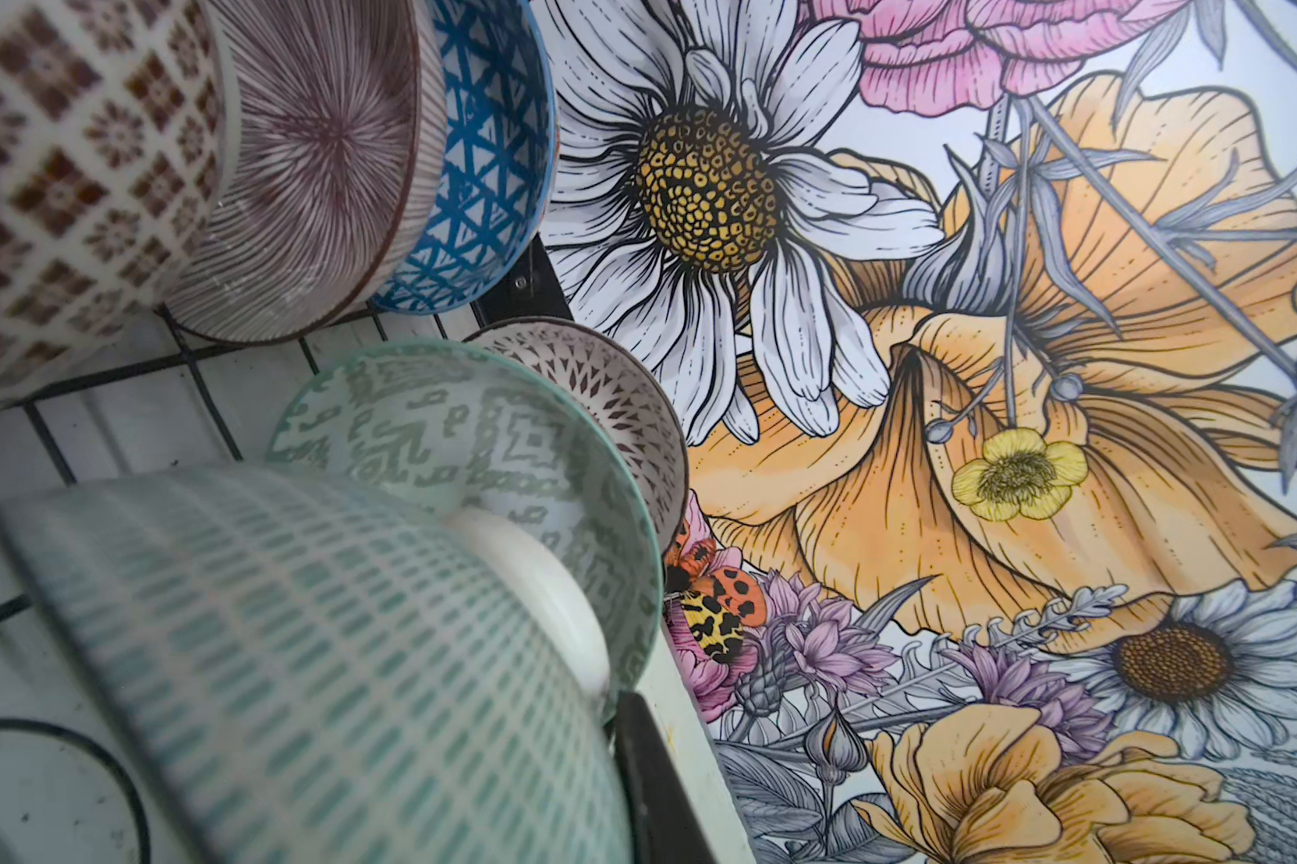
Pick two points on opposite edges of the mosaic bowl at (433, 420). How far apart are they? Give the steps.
Actual size ≈ 10.2 cm
Edges: (337, 365), (660, 612)
Apparent size = √((660 - 337)² + (612 - 365)²) = 407 px
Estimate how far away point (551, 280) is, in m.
0.246
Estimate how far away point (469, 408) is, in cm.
17.1
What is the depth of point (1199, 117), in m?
0.249
